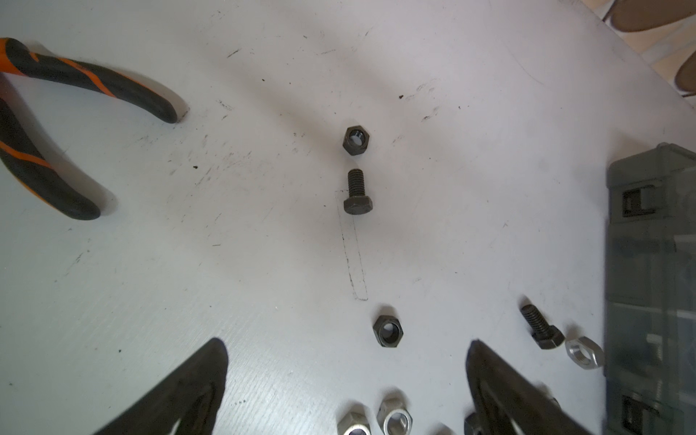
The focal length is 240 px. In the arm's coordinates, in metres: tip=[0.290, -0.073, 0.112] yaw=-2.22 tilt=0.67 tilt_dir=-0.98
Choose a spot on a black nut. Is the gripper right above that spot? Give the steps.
Black nut: pixel (388, 330)
Where the gripper would land: (312, 307)
Offset right in the image ≈ 0.063 m
Offset up in the image ≈ -0.018 m
Image right, in the arm's axes = (cos(yaw), sin(yaw)) = (cos(-2.22), sin(-2.22)) = (-0.605, -0.797)
Image up, in the arm's axes = (-sin(yaw), cos(yaw)) = (0.797, -0.605)
Move = offset right × image right + offset up × image up = 0.063 × (-0.605, -0.797) + (-0.018) × (0.797, -0.605) = (-0.052, -0.039) m
New position = tip + move = (0.290, -0.073) + (-0.052, -0.039) = (0.238, -0.112) m
Distance to move = √((-0.052)² + (-0.039)²) = 0.065 m
Lined up (within 0.02 m)? 0.065 ≥ 0.02, so no
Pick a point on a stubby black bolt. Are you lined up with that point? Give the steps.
Stubby black bolt: pixel (359, 203)
Where the gripper would land: (312, 307)
Offset right in the image ≈ 0.032 m
Offset up in the image ≈ 0.077 m
Image right, in the arm's axes = (cos(yaw), sin(yaw)) = (cos(-2.22), sin(-2.22)) = (-0.605, -0.797)
Image up, in the arm's axes = (-sin(yaw), cos(yaw)) = (0.797, -0.605)
Move = offset right × image right + offset up × image up = 0.032 × (-0.605, -0.797) + 0.077 × (0.797, -0.605) = (0.042, -0.072) m
New position = tip + move = (0.290, -0.073) + (0.042, -0.072) = (0.332, -0.145) m
Distance to move = √(0.042² + (-0.072)²) = 0.083 m
Lined up (within 0.02 m)? 0.083 ≥ 0.02, so no
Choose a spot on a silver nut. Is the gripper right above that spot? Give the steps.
Silver nut: pixel (585, 352)
Where the gripper would land: (312, 307)
Offset right in the image ≈ 0.250 m
Offset up in the image ≈ -0.044 m
Image right, in the arm's axes = (cos(yaw), sin(yaw)) = (cos(-2.22), sin(-2.22)) = (-0.605, -0.797)
Image up, in the arm's axes = (-sin(yaw), cos(yaw)) = (0.797, -0.605)
Move = offset right × image right + offset up × image up = 0.250 × (-0.605, -0.797) + (-0.044) × (0.797, -0.605) = (-0.186, -0.173) m
New position = tip + move = (0.290, -0.073) + (-0.186, -0.173) = (0.104, -0.246) m
Distance to move = √((-0.186)² + (-0.173)²) = 0.254 m
Lined up (within 0.02 m)? 0.254 ≥ 0.02, so no
